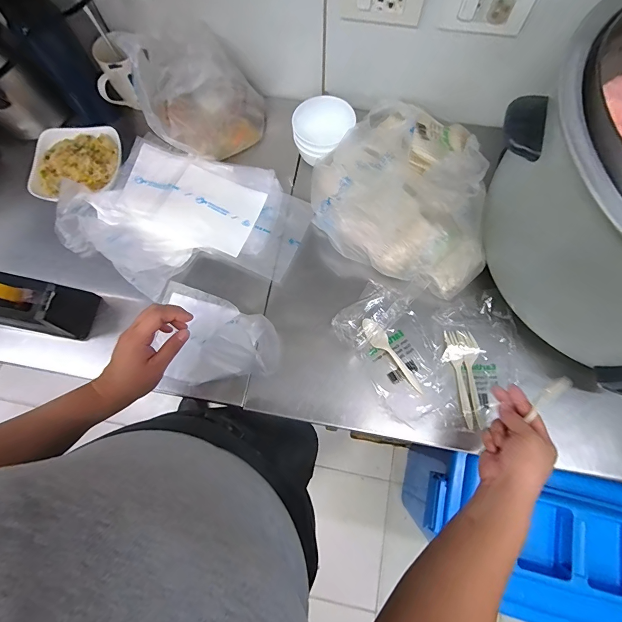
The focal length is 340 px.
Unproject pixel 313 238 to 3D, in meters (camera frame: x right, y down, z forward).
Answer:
(0.004, -0.129, 0.613)

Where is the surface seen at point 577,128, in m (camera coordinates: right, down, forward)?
(0.253, -0.173, 0.327)

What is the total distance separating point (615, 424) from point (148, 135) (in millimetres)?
894

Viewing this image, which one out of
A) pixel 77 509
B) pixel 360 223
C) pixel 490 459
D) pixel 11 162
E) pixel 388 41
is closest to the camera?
pixel 77 509

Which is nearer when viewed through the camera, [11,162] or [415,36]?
[415,36]

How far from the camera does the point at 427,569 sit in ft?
1.176

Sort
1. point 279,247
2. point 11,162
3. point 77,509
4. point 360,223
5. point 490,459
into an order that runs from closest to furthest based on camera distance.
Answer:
1. point 77,509
2. point 490,459
3. point 360,223
4. point 279,247
5. point 11,162

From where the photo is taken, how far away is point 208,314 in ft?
1.803

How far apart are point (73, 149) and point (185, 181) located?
20.6 cm

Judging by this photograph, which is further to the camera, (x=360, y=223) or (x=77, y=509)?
(x=360, y=223)

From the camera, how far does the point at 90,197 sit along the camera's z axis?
1.858 feet

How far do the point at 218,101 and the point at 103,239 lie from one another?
0.301 metres

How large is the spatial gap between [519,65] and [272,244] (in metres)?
0.629

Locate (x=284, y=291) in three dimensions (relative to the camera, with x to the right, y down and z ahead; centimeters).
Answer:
(-4.4, -3.3, 58.2)

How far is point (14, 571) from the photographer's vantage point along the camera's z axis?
0.163m

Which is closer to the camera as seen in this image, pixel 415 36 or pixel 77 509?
pixel 77 509

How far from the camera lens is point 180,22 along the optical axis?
596 mm

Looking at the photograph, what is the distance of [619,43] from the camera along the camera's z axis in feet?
1.336

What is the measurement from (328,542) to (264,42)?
4.957 feet

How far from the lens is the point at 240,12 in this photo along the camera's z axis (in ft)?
2.131

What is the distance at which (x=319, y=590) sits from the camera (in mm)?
1182

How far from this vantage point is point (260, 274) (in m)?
0.589

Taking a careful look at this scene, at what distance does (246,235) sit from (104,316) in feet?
0.883
